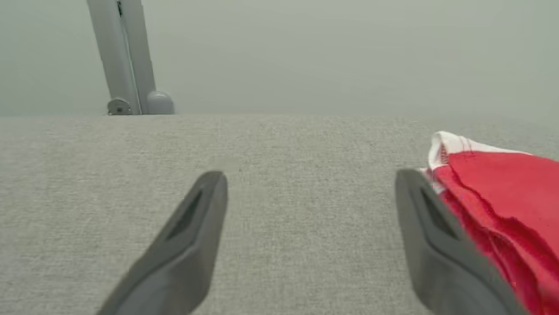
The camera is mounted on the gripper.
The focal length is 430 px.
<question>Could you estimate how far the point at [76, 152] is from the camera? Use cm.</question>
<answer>32.2 centimetres.</answer>
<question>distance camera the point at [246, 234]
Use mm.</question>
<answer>250 millimetres.</answer>
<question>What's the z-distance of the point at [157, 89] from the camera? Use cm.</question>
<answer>69.8 centimetres.</answer>
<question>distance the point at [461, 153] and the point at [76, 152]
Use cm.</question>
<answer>26.8 centimetres.</answer>
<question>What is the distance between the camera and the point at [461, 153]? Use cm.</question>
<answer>24.4 centimetres.</answer>
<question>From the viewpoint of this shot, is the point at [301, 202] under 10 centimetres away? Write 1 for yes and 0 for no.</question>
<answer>0</answer>
